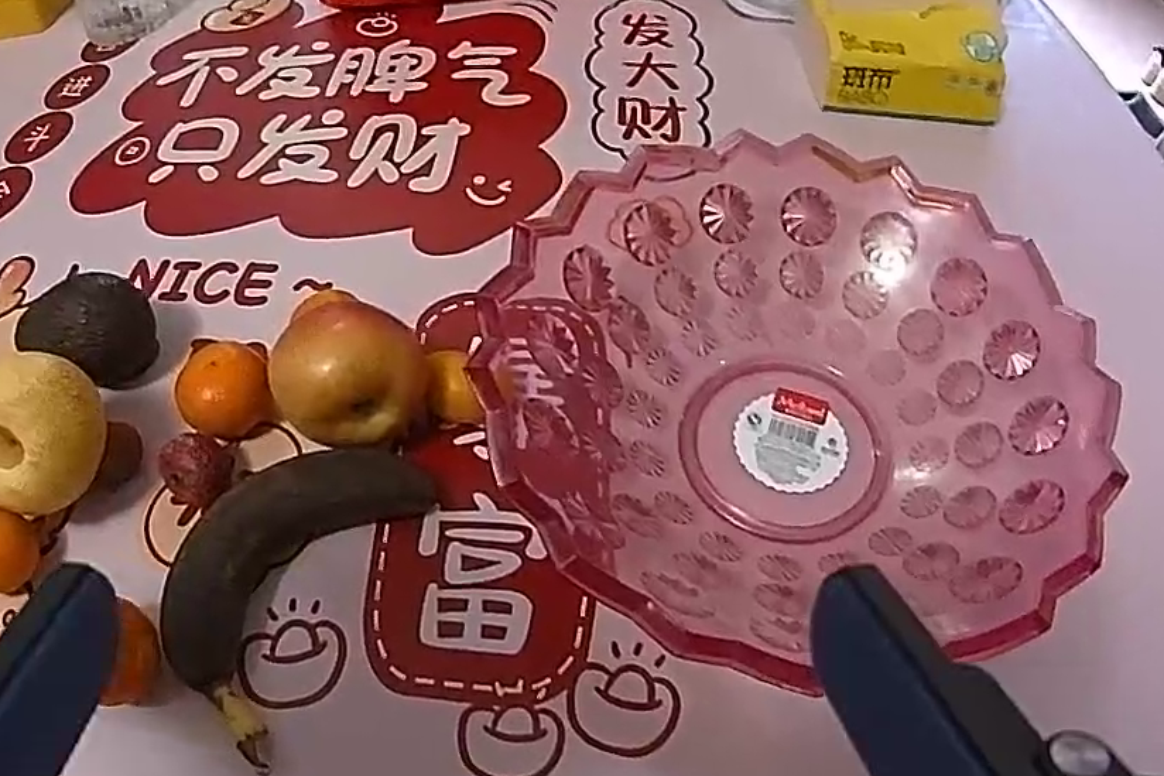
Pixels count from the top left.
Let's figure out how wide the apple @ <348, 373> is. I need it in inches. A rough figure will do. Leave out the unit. 3
